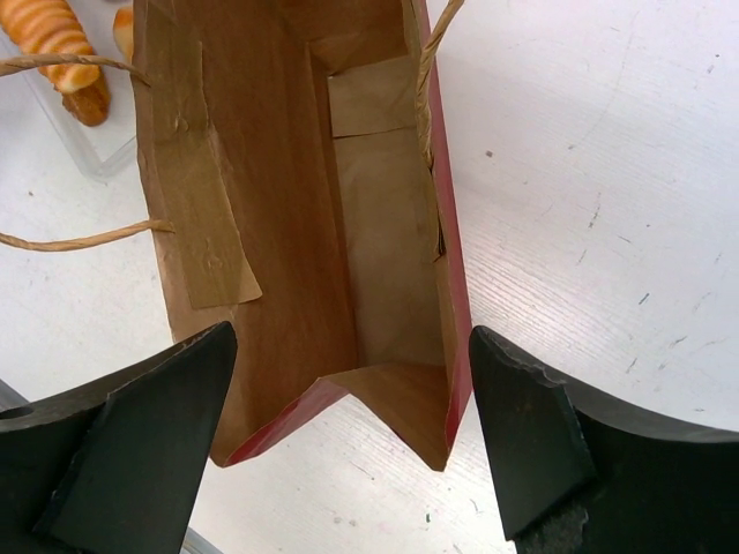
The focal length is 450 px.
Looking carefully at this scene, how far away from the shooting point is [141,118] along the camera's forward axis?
207mm

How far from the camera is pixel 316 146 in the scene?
406 millimetres

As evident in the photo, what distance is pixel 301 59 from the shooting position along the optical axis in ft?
1.306

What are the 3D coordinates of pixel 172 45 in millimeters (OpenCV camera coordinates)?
(-102, -123, 230)

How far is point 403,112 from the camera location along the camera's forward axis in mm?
447

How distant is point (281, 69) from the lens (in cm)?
35.5

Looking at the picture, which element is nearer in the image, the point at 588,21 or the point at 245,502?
the point at 588,21

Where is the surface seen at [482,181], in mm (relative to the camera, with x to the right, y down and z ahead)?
(107, -98, 431)

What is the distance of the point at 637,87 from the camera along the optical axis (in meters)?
0.406

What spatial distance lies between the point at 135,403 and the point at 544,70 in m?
0.456

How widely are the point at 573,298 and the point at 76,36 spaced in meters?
0.554

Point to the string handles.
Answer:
(69, 240)

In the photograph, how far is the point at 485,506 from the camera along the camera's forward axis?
1.360 feet

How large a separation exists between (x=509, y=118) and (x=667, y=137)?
0.456 feet

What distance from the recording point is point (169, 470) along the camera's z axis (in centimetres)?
10.1

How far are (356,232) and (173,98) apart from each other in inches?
9.62

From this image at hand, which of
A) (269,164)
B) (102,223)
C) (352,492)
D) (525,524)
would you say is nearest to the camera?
(525,524)

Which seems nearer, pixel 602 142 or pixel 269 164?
pixel 269 164
